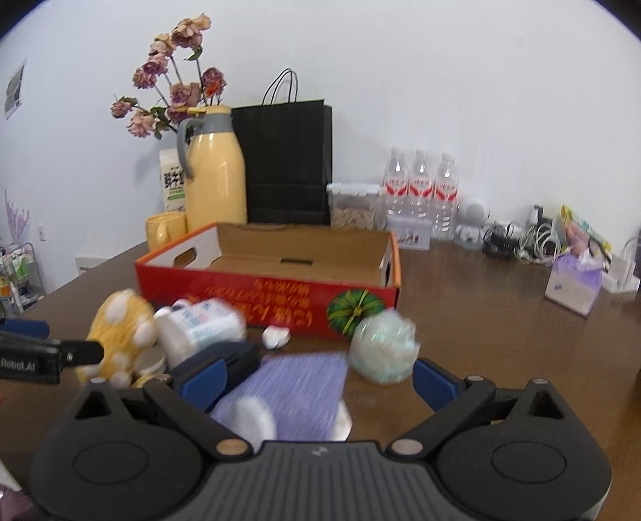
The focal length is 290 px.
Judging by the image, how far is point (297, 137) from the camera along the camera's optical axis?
0.613 meters

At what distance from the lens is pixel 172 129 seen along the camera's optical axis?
62.9cm

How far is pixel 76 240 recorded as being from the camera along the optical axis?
104.8 cm

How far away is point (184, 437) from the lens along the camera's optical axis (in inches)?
2.18

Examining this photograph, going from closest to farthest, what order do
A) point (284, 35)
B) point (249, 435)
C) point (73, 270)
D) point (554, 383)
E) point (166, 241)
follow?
point (249, 435) < point (554, 383) < point (166, 241) < point (284, 35) < point (73, 270)

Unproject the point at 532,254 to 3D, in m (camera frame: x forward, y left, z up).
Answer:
(0.611, -0.532, 0.089)

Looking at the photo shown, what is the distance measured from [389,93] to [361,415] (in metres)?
0.723

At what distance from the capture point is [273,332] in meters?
0.314

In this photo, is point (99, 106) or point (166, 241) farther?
point (99, 106)

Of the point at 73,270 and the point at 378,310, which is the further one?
the point at 73,270

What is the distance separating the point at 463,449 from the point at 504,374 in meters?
0.271

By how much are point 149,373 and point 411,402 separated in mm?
240

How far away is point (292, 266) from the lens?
517 millimetres

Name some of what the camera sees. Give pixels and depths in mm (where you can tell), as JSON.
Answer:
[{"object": "white round disc", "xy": [252, 417], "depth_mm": 160}, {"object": "crumpled clear wrapper", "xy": [381, 348]}, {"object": "purple cloth", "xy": [296, 388], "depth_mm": 167}]

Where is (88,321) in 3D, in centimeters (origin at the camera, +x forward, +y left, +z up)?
(33.4, 33.7, -4.5)

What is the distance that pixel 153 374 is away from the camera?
24.1 cm

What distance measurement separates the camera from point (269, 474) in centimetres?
4.7

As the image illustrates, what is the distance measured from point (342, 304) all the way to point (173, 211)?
1.938 ft
